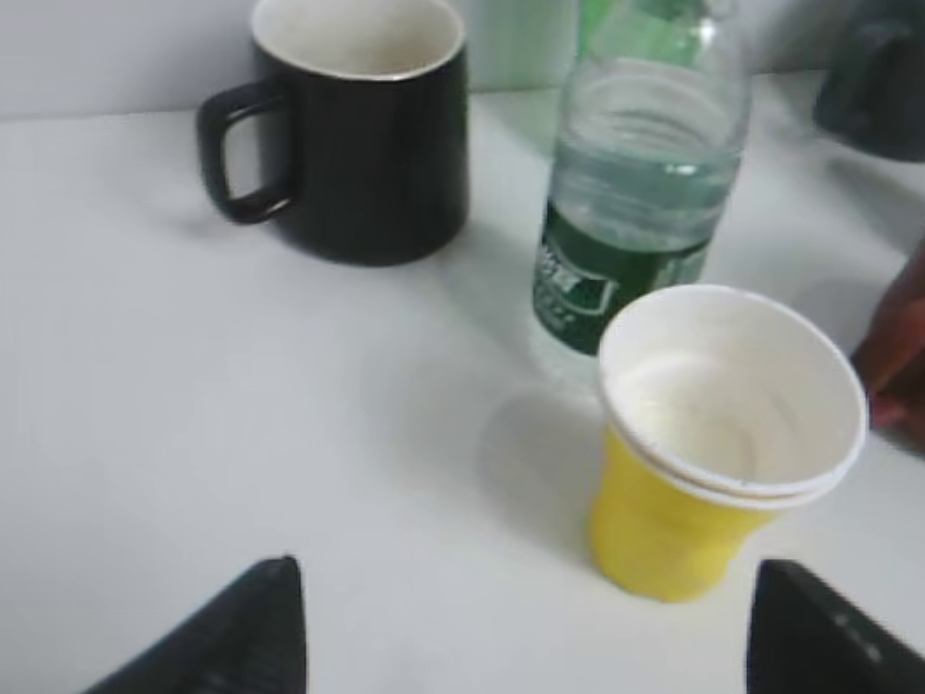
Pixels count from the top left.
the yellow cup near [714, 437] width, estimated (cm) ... 6.4
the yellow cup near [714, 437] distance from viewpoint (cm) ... 26.0
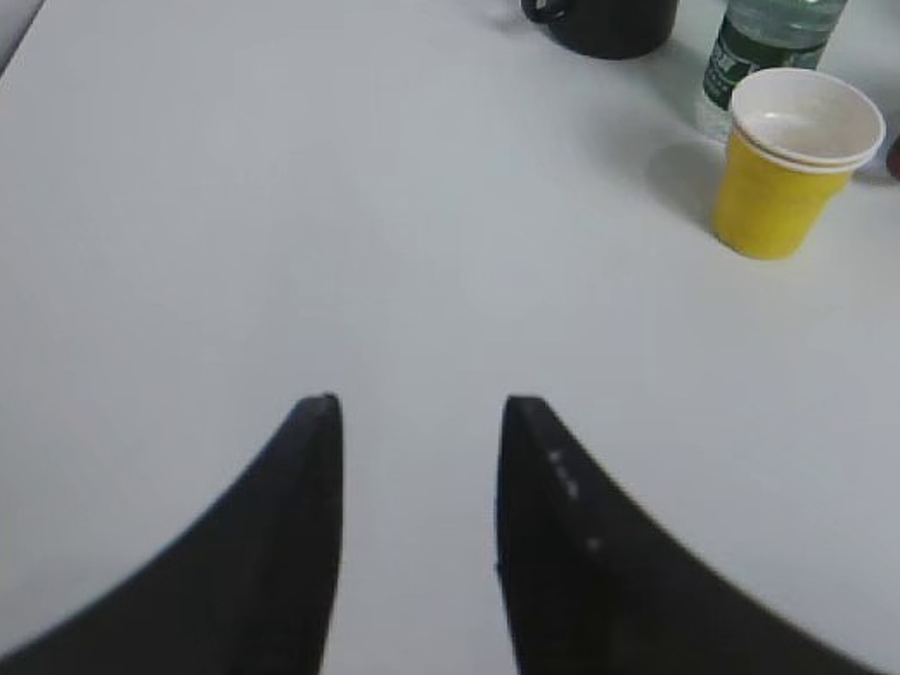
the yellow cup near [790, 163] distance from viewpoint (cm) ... 41.6
